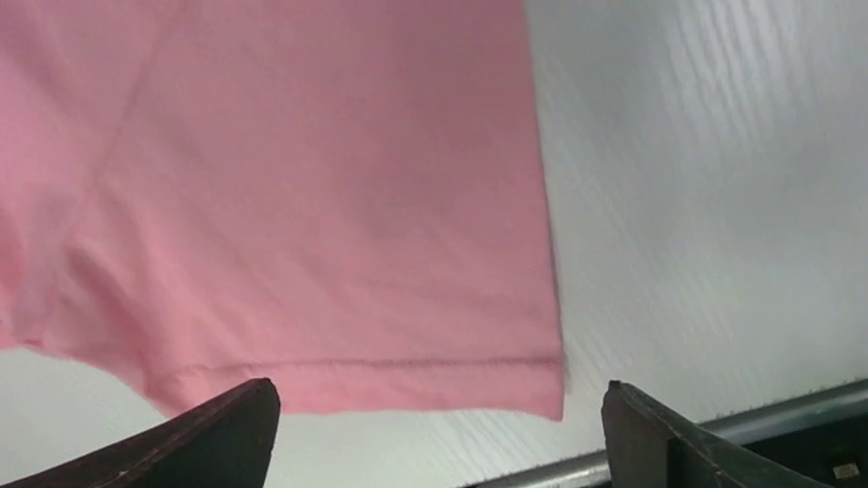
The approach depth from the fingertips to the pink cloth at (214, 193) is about 65 mm.
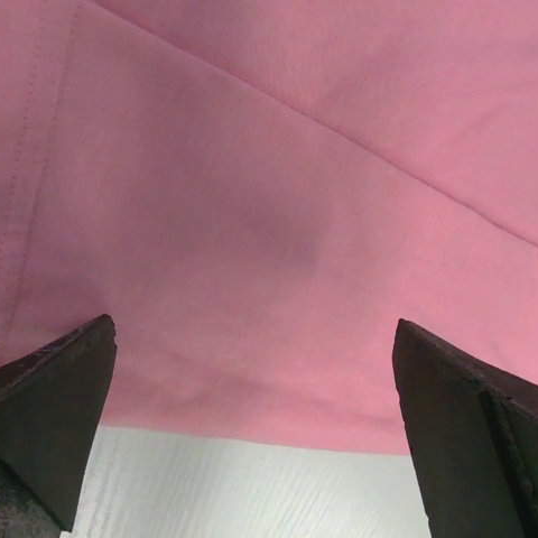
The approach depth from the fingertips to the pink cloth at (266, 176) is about 46 mm.
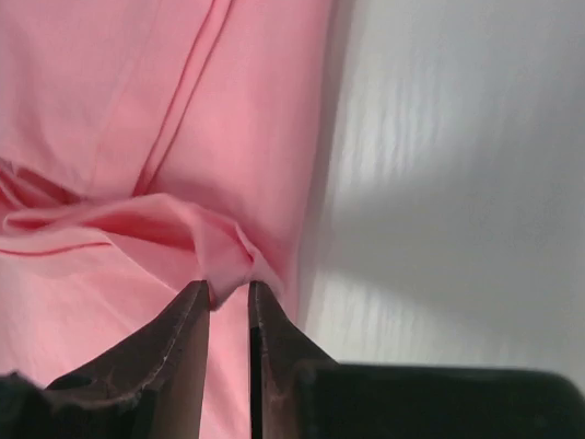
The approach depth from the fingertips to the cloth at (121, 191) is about 50 mm.
